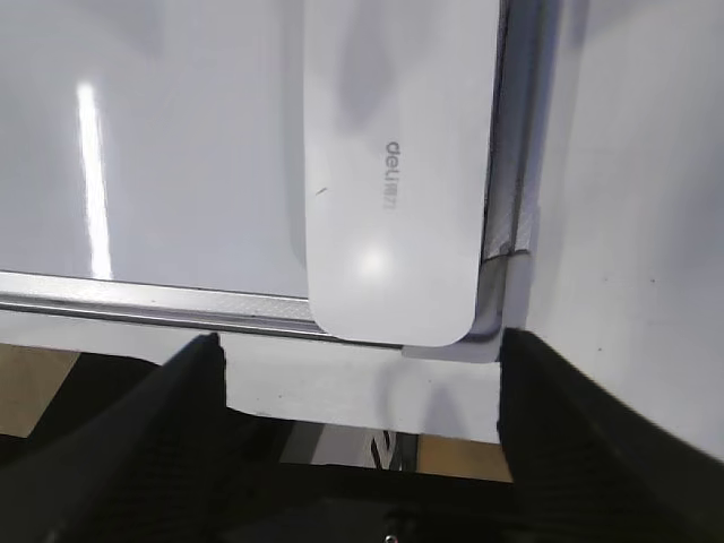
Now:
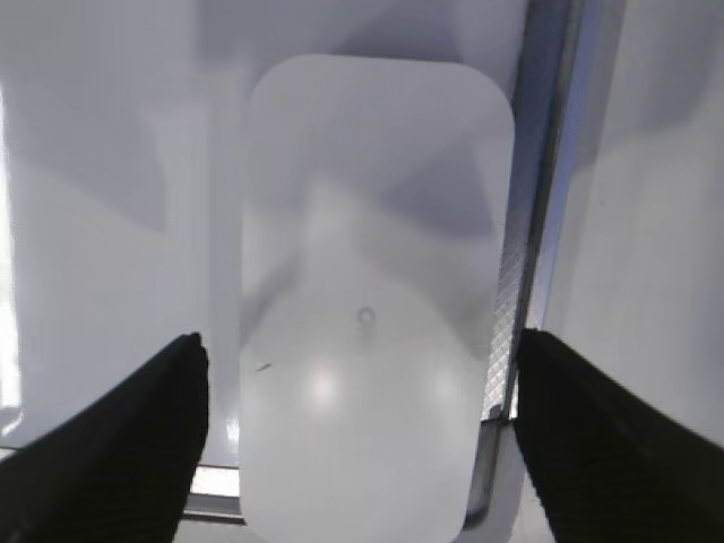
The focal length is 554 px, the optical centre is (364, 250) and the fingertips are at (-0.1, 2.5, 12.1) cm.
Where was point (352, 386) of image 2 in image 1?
[387, 208]
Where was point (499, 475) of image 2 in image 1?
[507, 298]
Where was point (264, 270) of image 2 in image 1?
[318, 115]
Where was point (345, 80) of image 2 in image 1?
out of view
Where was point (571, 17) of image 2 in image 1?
out of view
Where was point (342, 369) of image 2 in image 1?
[378, 193]
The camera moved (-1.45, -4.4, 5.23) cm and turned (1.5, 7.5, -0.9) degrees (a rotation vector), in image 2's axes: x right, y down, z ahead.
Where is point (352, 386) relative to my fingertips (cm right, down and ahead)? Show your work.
In image 1: (387, 208)
Lens distortion: small
Corrected for the turn = (387, 208) rotated by (-1.5, -7.5, 0.9) degrees = (315, 222)
Parallax in y = 222 - 386 = -164 px
Pixels from centre = 222 - 250 = -28 px
Depth = (focal length * move down - pixels from centre * move ahead) / parallax = (554 * (-4.4) - (-28) * 5.23) / (-164) = (-2437.6 - (-146.44)) / (-164) = -2291.16 / (-164) = 14.0 cm
Right of the camera = (x - centre x) * depth / focal length = (352 - 364) * 14.0 / 554 = -0.3 cm
Down from the camera = (y - centre y) * depth / focal length = (386 - 250) * 14.0 / 554 = 3.4 cm
Offset = (right, down, depth) - fingertips = (-0.3, 3.4, 14.0) - (-0.1, 2.5, 12.1) = (-0.2, 0.9, 1.9) cm
Would closing now pinch that exact spot? maybe
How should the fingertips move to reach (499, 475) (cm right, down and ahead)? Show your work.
In image 1: (507, 298)
Lens distortion: small
Corrected for the turn = (507, 298) rotated by (-1.5, -7.5, 0.9) degrees = (431, 313)
Parallax in y = 313 - 475 = -162 px
Pixels from centre = 313 - 250 = 63 px
Depth = (focal length * move down - pixels from centre * move ahead) / parallax = (554 * (-4.4) - 63 * 5.23) / (-162) = (-2437.6 - 329.49) / (-162) = -2767.09 / (-162) = 17.1 cm
Right of the camera = (x - centre x) * depth / focal length = (499 - 364) * 17.1 / 554 = 4.2 cm
Down from the camera = (y - centre y) * depth / focal length = (475 - 250) * 17.1 / 554 = 6.9 cm
Offset = (right, down, depth) - fingertips = (4.2, 6.9, 17.1) - (-0.1, 2.5, 12.1) = (4.3, 4.4, 5.0) cm
Would closing now pinch that exact spot? no
